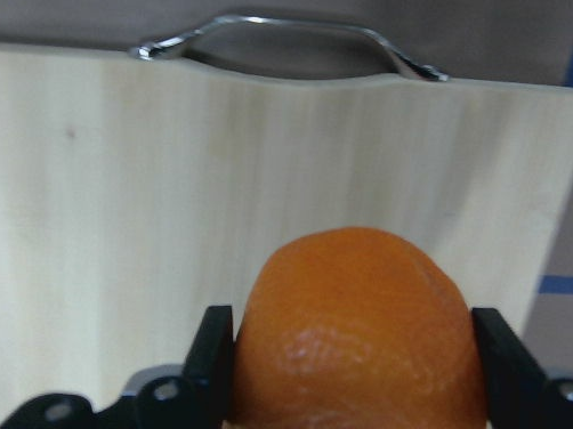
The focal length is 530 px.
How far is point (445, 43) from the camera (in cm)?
20.7
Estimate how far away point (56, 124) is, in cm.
20.2
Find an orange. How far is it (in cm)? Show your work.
Pixel: (360, 331)
Edge pixels: (241, 328), (471, 328)
Size in the image = 471 - 241 = 230 px
True size ≈ 6.3 cm
Depth = focal length * true size / size in the image = 530 * 6.3 / 230 = 14.5 cm
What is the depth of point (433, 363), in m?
0.132
